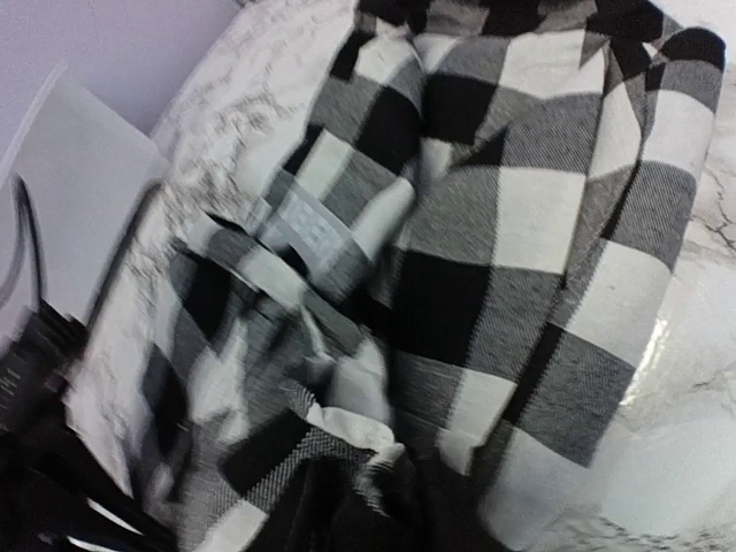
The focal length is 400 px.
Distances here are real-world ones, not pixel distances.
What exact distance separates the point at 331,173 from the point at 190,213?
0.182 metres

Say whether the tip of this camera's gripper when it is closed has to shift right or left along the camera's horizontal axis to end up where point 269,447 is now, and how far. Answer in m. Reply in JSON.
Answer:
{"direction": "left", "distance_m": 0.035}

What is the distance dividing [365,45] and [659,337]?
0.651 ft

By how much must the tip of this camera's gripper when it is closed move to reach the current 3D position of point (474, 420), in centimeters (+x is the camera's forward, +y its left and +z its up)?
(2.6, -3.6, 0.4)

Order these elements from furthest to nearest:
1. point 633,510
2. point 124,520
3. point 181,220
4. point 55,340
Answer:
point 181,220 > point 124,520 > point 55,340 > point 633,510

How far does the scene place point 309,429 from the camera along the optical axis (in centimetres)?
13.0

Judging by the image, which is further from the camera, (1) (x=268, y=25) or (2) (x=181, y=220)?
(1) (x=268, y=25)

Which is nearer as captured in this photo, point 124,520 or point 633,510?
point 633,510

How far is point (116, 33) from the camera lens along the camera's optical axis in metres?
0.466

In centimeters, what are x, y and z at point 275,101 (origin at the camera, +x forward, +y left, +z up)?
(31.4, 7.1, 14.7)

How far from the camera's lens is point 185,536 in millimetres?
155

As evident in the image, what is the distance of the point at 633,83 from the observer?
12.3cm

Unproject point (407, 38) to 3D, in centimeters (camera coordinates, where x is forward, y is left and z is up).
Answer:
(19.3, -2.7, 13.0)

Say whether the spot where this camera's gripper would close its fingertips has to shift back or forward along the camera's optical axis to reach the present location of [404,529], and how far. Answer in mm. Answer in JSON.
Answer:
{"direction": "back", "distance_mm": 31}

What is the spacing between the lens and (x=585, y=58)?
5.60 inches

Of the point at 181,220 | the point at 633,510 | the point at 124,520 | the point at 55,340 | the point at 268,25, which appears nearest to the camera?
the point at 633,510

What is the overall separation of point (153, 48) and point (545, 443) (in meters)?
0.692

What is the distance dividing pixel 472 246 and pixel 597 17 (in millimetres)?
134

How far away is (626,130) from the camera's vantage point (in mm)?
121

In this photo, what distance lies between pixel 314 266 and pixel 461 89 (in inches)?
4.62

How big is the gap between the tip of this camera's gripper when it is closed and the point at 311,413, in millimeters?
43

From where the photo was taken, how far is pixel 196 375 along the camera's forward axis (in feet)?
0.591

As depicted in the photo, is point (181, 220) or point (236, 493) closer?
point (236, 493)

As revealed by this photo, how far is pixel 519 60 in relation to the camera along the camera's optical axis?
168mm

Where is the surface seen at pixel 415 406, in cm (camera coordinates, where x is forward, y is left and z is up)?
(13.4, -2.0, -4.7)

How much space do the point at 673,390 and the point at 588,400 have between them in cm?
3.5

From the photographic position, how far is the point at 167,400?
196mm
